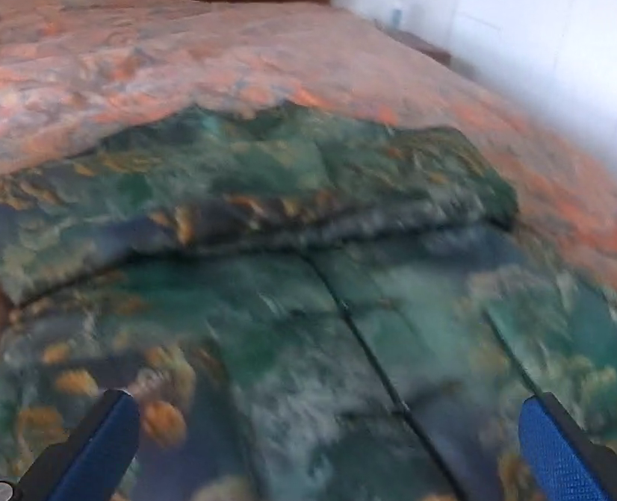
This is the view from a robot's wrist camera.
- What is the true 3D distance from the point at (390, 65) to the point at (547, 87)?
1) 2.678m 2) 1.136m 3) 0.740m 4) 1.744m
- 2
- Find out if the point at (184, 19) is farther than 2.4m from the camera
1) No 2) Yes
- 1
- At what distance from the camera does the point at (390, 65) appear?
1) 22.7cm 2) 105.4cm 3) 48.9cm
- 2
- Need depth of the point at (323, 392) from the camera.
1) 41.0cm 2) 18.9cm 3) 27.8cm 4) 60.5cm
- 3
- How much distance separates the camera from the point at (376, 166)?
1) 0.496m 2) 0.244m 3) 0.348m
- 1
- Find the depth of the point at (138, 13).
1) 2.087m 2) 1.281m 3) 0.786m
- 2
